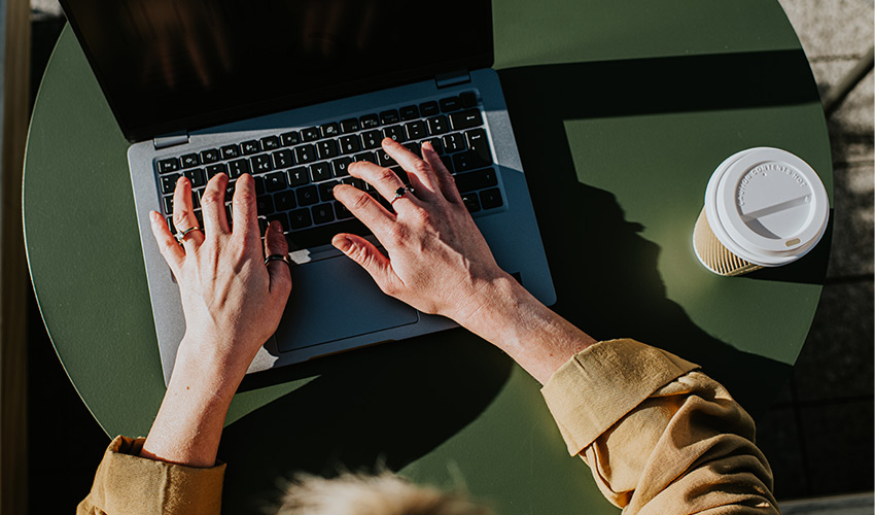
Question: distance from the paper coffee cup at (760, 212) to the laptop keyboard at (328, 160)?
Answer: 13.1 inches.

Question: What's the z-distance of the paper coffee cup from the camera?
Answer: 22.5 inches.

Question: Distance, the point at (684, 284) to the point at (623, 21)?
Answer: 9.3 inches.

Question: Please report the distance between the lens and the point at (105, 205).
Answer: 27.0 inches.

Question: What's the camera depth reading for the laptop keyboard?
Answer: 26.1 inches.

